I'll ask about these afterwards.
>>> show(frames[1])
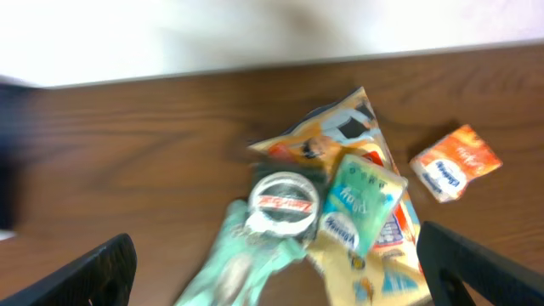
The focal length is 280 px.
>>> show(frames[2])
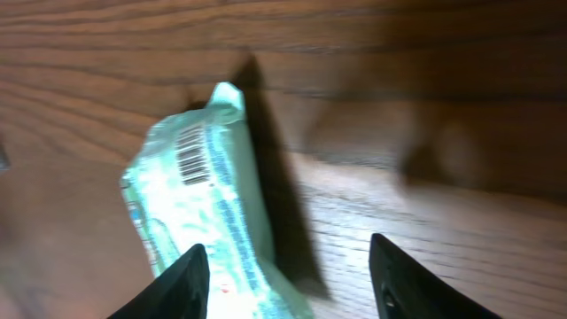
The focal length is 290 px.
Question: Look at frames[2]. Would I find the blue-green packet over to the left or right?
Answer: Left

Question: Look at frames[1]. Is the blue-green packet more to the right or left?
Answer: Right

